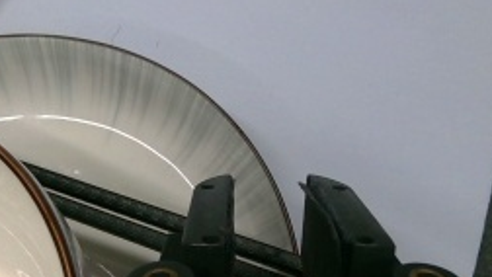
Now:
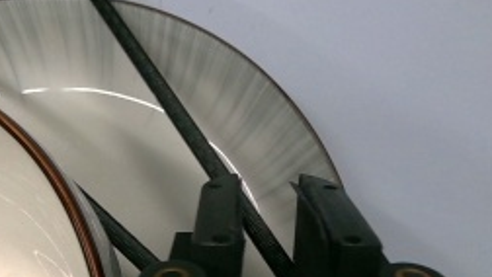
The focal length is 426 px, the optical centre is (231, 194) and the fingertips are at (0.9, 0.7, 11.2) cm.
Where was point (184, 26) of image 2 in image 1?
[132, 57]
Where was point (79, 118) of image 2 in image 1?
[40, 142]
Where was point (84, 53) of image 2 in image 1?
[45, 85]
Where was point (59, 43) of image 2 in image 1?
[21, 77]
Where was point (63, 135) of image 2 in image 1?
[27, 158]
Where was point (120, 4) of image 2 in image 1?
[75, 42]
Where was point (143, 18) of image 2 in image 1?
[96, 53]
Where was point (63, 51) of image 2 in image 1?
[25, 84]
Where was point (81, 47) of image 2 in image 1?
[41, 80]
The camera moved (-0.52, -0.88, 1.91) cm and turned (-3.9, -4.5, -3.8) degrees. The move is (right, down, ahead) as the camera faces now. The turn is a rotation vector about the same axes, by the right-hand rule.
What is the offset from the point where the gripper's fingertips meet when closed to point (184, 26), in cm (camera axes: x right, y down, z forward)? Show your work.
Match in image 1: (132, 57)
Lens distortion: small
Without the rotation = (132, 57) rotated by (3.9, 4.5, 3.8) degrees = (175, 21)
Disparity in x = 175 - 184 = -9 px, too small to triangulate
Depth ≈ 12.9 cm
Right of the camera = (x - centre x) × depth / focal length = (184 - 231) × 12.9 / 426 = -1.4 cm
Down from the camera = (y - centre y) × depth / focal length = (26 - 194) × 12.9 / 426 = -5.1 cm
From the fingertips = (right, down, depth) - fingertips = (-1.4, -5.1, 12.9) - (0.9, 0.7, 11.2) = (-2.3, -5.8, 1.7) cm
Between the fingers? no
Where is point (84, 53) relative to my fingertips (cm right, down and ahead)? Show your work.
Match in image 1: (45, 85)
Lens distortion: small
Without the rotation = (45, 85) rotated by (3.9, 4.5, 3.8) degrees = (89, 46)
Disparity in y = 46 - 53 = -7 px, too small to triangulate
Depth ≈ 14.0 cm
Right of the camera = (x - centre x) × depth / focal length = (84 - 231) × 14.0 / 426 = -4.8 cm
Down from the camera = (y - centre y) × depth / focal length = (53 - 194) × 14.0 / 426 = -4.6 cm
From the fingertips = (right, down, depth) - fingertips = (-4.8, -4.6, 14.0) - (0.9, 0.7, 11.2) = (-5.7, -5.3, 2.8) cm
Between the fingers? no
